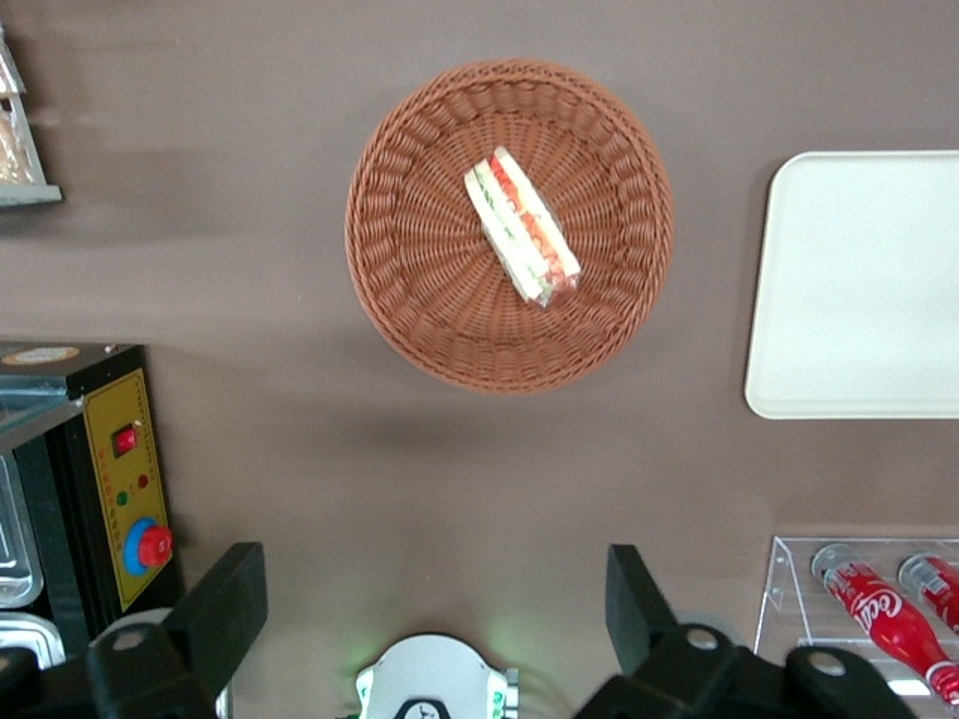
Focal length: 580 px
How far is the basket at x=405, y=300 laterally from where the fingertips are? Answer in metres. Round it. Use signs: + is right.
-0.06
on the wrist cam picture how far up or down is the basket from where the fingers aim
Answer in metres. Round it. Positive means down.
-0.05
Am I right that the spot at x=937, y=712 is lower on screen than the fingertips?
yes
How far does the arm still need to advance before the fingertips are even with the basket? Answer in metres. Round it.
0.43
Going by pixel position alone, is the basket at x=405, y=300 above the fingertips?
yes
